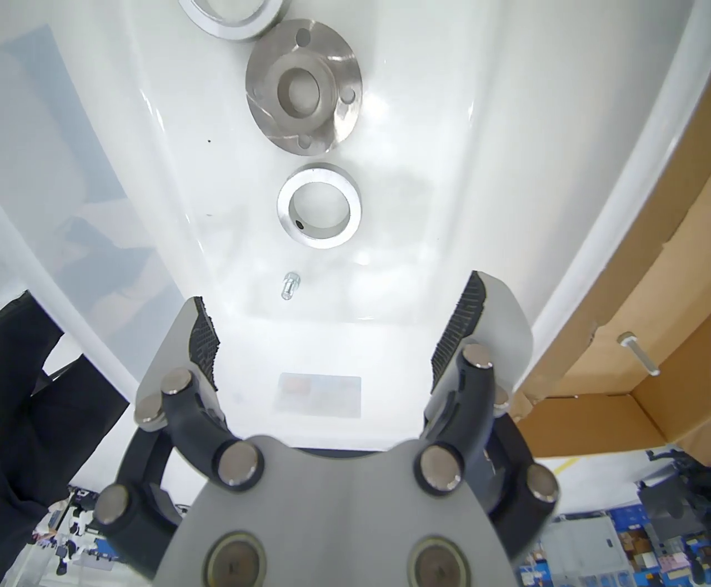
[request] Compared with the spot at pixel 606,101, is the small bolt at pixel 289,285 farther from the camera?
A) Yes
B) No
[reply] A) Yes
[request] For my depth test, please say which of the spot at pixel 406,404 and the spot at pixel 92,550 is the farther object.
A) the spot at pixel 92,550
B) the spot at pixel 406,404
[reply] A) the spot at pixel 92,550
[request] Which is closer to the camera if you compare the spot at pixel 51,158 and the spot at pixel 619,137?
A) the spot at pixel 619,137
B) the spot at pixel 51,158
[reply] A) the spot at pixel 619,137
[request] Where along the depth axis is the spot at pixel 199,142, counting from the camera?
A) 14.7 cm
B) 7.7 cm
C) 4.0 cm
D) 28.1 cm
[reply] A) 14.7 cm
